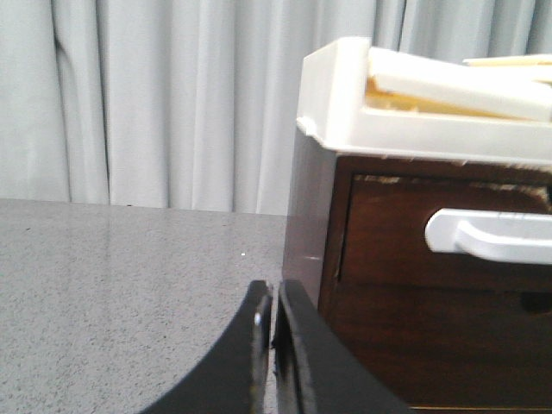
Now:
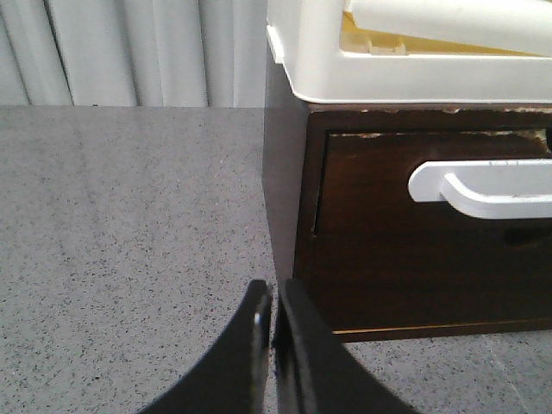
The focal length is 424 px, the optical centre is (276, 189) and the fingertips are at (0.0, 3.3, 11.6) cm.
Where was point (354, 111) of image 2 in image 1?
[376, 157]
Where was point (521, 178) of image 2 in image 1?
[528, 231]
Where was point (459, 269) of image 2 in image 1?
[480, 335]
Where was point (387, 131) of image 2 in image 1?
[405, 177]
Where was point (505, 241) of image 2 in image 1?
[523, 307]
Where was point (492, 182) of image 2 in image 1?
[502, 230]
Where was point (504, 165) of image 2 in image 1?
[511, 218]
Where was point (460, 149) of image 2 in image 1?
[470, 200]
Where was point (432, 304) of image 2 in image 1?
[456, 378]
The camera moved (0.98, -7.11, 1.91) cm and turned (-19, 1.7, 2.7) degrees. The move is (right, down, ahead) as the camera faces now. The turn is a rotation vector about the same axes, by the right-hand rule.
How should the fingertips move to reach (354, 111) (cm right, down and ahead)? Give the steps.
Same point in image 1: (376, 157)
Lens distortion: small
With the camera's turn undone = (376, 157) rotated by (19, -1.7, -2.7) degrees = (366, 2)
Parallax in y = 2 - 111 = -109 px
Pixels from centre = 2 - 189 = -187 px
Depth = (focal length × move down - pixels from centre × move ahead) / parallax = (424 × (-7.11) - (-187) × 1.91) / (-109) = (-3014.64 - (-357.17)) / (-109) = -2657.47 / (-109) = 24.4 cm
Right of the camera = (x - centre x) × depth / focal length = (354 - 276) × 24.4 / 424 = 4.5 cm
Down from the camera = (y - centre y) × depth / focal length = (111 - 189) × 24.4 / 424 = -4.5 cm
Offset = (right, down, depth) - fingertips = (4.5, -4.5, 24.4) - (0.0, 3.3, 11.6) = (4.5, -7.8, 12.8) cm
Would the fingertips close on that exact spot? no
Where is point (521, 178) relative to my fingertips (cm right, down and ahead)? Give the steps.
Same point in image 1: (528, 231)
Lens distortion: small
With the camera's turn undone = (528, 231) rotated by (19, -1.7, -2.7) degrees = (516, 77)
Parallax in y = 77 - 178 = -101 px
Pixels from centre = 77 - 189 = -112 px
Depth = (focal length × move down - pixels from centre × move ahead) / parallax = (424 × (-7.11) - (-112) × 1.91) / (-101) = (-3014.64 - (-213.92)) / (-101) = -2800.72 / (-101) = 27.7 cm
Right of the camera ≈ 15.8 cm
Down from the camera ≈ -0.8 cm
Offset = (right, down, depth) - fingertips = (15.8, -0.8, 27.7) - (0.0, 3.3, 11.6) = (15.8, -4.1, 16.1) cm
Would the fingertips close on that exact spot? no
